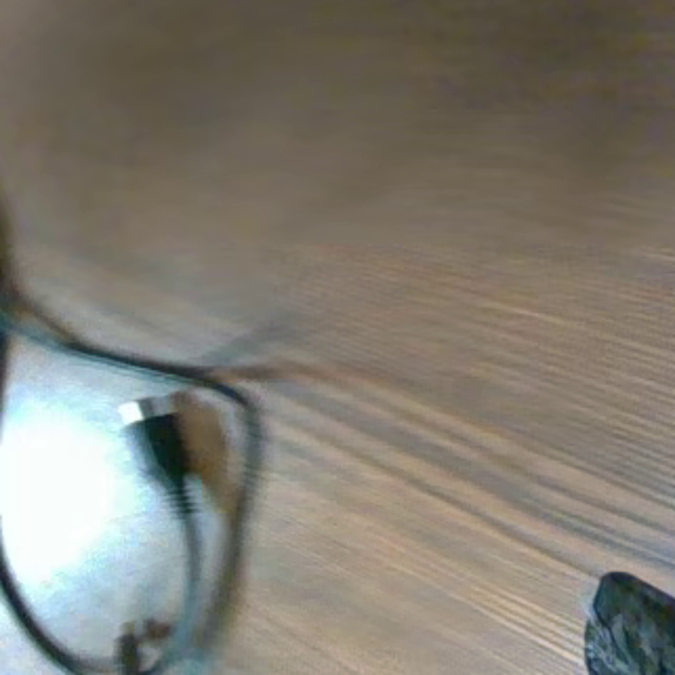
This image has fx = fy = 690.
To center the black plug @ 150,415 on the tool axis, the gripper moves 50 millimetres left and 76 millimetres down.
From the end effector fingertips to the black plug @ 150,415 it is 206 millimetres.
